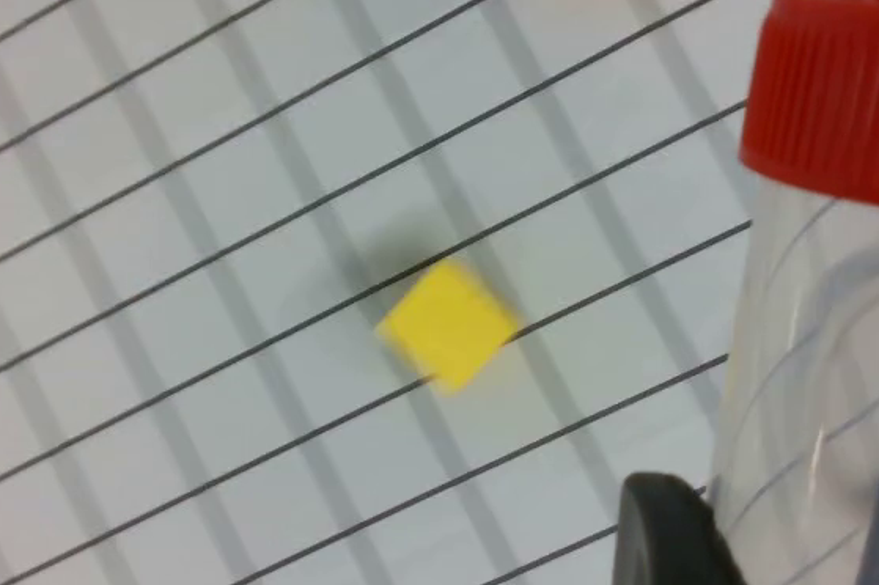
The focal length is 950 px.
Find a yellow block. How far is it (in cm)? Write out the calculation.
Position in the image: (450, 324)
Edges: (410, 289), (487, 362)
Span in the image = √((487 - 410)² + (362 - 289)²) = 106 px
True span ≈ 3.6 cm
Depth = focal length × true span / span in the image = 950 × 3.6 / 106 = 32.3 cm
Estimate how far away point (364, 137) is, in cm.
36.4
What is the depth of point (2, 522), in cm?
38.9
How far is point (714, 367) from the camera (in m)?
0.343
